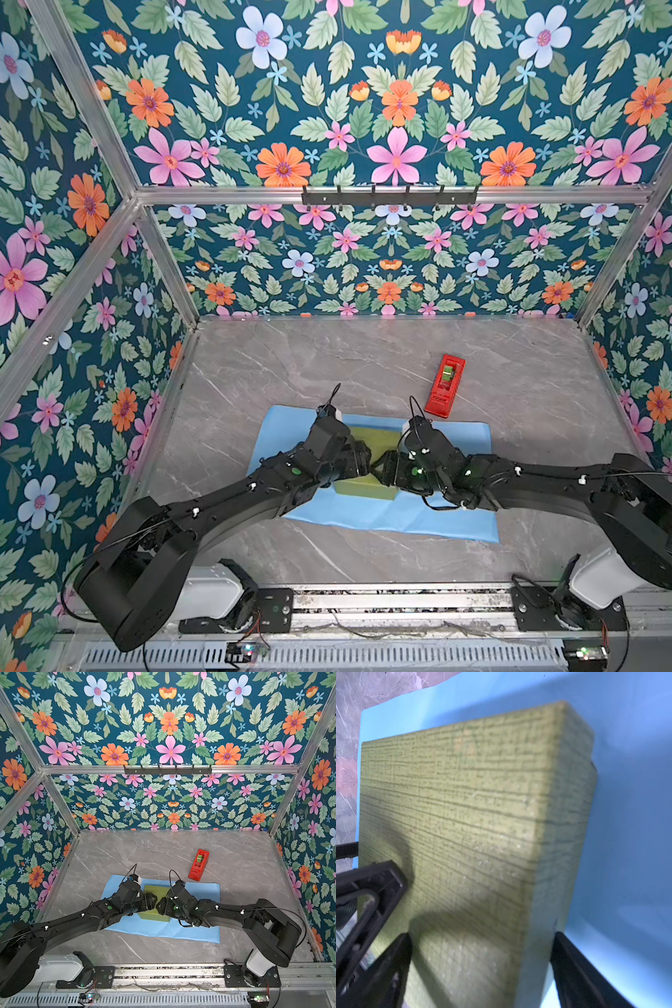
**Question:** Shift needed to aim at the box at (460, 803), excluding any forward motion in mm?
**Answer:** left: 6 and up: 66

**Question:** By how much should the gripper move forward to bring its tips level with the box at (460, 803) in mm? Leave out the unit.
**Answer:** 5

